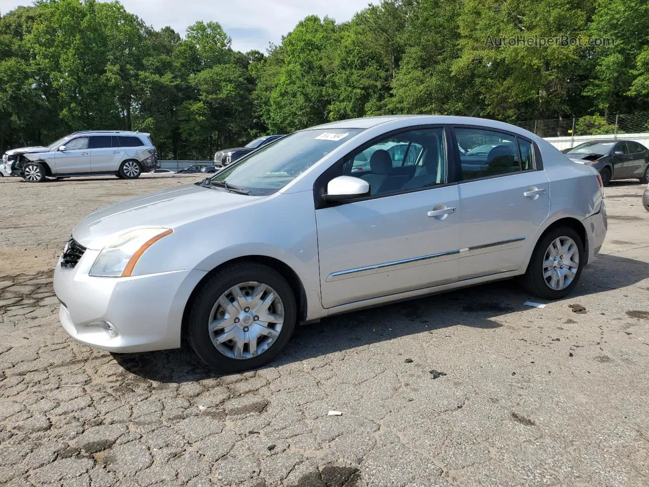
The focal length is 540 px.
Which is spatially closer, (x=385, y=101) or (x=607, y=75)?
(x=607, y=75)

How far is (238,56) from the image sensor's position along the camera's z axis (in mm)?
73500

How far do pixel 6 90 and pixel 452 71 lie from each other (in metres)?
36.8

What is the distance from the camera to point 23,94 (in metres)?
47.4

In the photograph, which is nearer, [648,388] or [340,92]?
[648,388]

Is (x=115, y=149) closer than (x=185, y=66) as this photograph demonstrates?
Yes

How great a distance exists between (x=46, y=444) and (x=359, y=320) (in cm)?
249

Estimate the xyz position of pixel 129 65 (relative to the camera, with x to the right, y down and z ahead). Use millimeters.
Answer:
(-19877, -18119, 55531)

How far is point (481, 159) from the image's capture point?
15.1 feet

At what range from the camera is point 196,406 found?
3150 mm

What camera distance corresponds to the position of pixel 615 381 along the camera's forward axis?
340 centimetres

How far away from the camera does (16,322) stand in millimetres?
4570

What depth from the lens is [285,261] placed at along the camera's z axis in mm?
3648

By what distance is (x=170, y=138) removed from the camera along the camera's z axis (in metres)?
61.6

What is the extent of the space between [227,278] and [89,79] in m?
57.9

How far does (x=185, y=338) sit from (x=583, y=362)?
267 cm

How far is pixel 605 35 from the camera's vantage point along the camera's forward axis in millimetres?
34438

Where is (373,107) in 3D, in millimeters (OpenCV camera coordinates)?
(4582, -12748, 51000)

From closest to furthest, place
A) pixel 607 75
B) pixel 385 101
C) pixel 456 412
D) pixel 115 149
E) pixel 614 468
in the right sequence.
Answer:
pixel 614 468 < pixel 456 412 < pixel 115 149 < pixel 607 75 < pixel 385 101

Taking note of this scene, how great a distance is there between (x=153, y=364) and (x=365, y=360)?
1455 millimetres

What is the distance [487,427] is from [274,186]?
2.15m

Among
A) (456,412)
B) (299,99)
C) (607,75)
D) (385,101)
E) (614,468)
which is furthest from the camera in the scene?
(299,99)

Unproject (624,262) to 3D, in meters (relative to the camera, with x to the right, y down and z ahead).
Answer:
(3.63, 0.23, 6.57)
